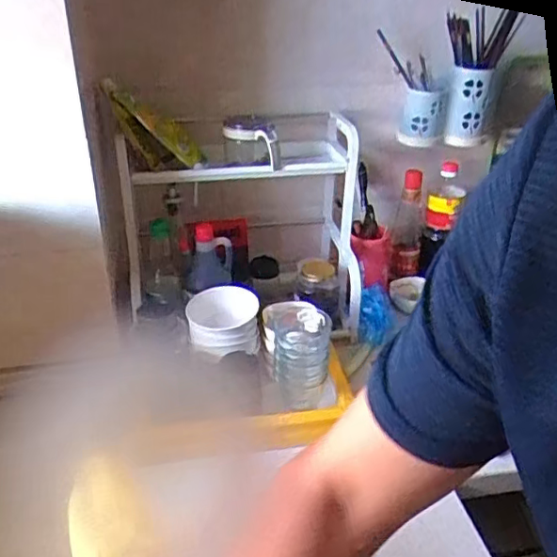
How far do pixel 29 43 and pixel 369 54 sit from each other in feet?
2.182

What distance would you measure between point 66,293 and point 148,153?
25.9 cm

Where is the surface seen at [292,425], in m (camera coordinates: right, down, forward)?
(0.020, 0.214, 0.854)

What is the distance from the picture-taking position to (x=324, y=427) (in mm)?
863

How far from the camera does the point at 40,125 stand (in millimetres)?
1004

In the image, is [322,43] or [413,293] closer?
[322,43]

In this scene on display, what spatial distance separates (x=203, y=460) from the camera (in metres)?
0.840

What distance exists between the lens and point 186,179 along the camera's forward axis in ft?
3.206

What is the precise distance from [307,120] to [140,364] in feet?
1.735

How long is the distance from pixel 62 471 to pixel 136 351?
191 mm

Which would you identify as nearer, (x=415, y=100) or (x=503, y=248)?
(x=503, y=248)

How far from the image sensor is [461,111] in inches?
42.71

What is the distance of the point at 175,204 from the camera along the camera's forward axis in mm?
1033

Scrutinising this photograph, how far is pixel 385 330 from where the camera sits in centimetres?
106.9

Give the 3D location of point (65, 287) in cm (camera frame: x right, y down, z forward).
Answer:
(-33.5, 1.4, 92.4)

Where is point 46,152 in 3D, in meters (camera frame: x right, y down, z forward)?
(-0.442, -0.240, 1.122)

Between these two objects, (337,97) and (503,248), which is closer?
(503,248)

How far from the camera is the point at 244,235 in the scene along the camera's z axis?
1.155 meters

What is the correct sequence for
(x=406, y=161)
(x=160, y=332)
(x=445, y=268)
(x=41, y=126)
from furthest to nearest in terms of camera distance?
(x=406, y=161)
(x=41, y=126)
(x=160, y=332)
(x=445, y=268)

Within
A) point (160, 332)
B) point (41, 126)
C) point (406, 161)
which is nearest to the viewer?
point (160, 332)

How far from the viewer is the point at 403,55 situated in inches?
40.52

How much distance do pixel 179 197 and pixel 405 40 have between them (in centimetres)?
47.8

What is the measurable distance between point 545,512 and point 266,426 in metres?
0.571
